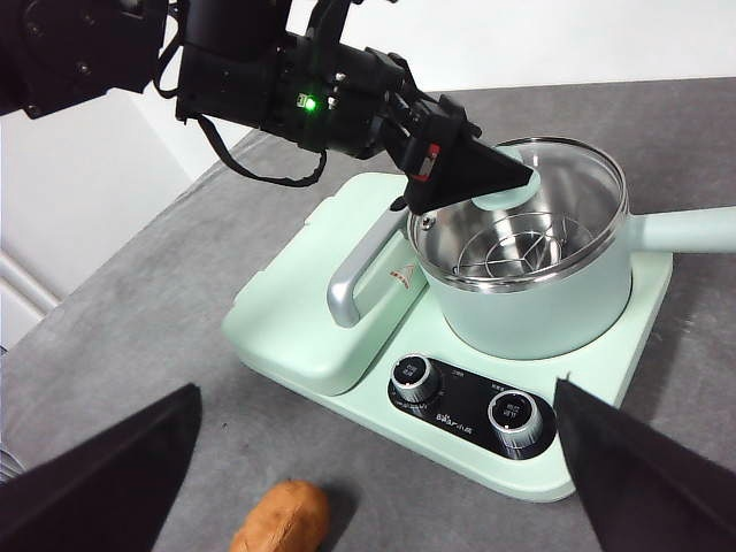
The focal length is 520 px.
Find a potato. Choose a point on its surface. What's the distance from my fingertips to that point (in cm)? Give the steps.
Where the fingertips would meet: at (381, 398), depth ≈ 12.3 cm
Potato: at (282, 519), depth ≈ 38.4 cm
Ahead = object depth − fingertip depth = 38.4 − 12.3 = 26.1 cm
Right of the fingertips ≈ -7.1 cm
Down from the fingertips ≈ 15.1 cm
Straight-line distance = √(ahead² + right² + down²) = √(26.1² + (-7.1)² + 15.1²) = 31.0 cm
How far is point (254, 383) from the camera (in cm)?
55.8
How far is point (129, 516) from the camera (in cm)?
9.3
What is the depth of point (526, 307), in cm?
34.8
